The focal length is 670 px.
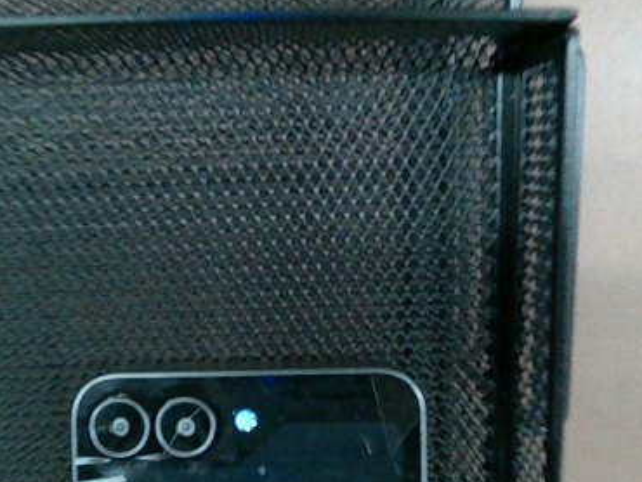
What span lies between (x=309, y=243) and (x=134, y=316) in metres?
0.078

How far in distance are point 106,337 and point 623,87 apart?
23.4 cm

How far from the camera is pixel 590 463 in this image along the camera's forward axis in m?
0.296

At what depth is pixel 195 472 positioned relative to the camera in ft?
0.436

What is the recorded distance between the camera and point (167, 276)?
0.272 metres

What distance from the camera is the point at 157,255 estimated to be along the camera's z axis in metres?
0.271

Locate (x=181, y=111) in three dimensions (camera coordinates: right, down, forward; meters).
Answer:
(-0.055, -0.051, 0.268)

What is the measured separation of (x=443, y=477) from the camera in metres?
0.222

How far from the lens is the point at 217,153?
0.882 feet

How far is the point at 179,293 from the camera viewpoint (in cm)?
27.3

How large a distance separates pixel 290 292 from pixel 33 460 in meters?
0.131

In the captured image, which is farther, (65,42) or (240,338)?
(240,338)

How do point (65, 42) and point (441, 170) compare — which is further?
point (441, 170)

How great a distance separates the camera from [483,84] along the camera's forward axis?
0.151 m

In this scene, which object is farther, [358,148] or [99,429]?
[358,148]

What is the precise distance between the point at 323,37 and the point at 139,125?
6.16 inches

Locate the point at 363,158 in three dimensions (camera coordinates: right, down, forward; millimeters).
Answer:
(17, -32, 271)

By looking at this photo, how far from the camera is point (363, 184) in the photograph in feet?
0.892

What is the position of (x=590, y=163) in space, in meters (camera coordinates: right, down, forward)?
(0.111, -0.031, 0.280)

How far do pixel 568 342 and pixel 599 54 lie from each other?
0.582 feet

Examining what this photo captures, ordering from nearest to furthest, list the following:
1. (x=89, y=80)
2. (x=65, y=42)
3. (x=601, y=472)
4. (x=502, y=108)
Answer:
(x=65, y=42) < (x=502, y=108) < (x=89, y=80) < (x=601, y=472)

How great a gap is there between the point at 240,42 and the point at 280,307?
0.527 ft

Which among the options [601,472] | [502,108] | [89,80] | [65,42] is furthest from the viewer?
[601,472]
